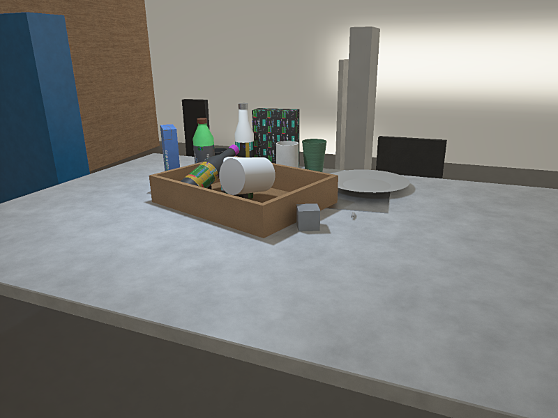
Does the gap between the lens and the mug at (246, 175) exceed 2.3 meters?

no

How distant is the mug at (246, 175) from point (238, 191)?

0.05 meters

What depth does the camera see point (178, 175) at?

1.21 meters

